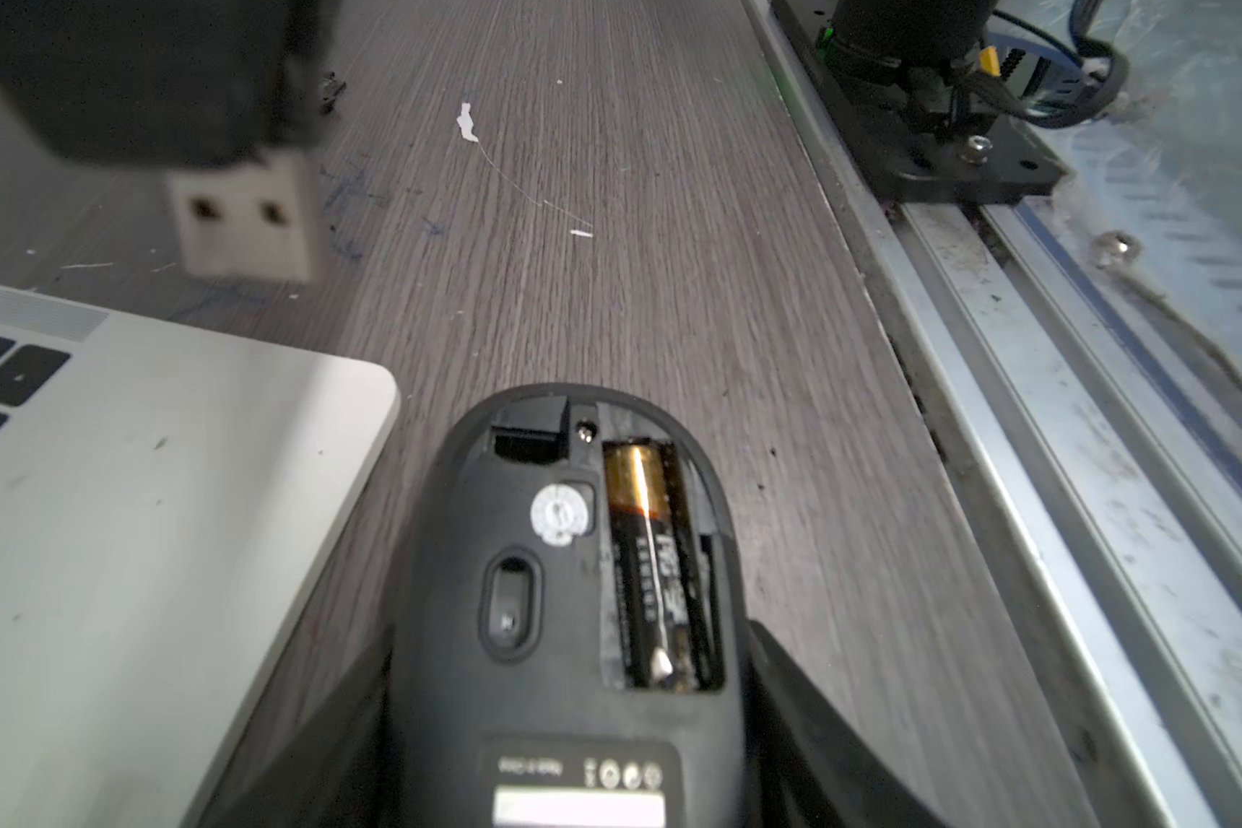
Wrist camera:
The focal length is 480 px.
* **the round silver sticker width across:** 10 millimetres
* **measured depth of the round silver sticker:** 84 millimetres
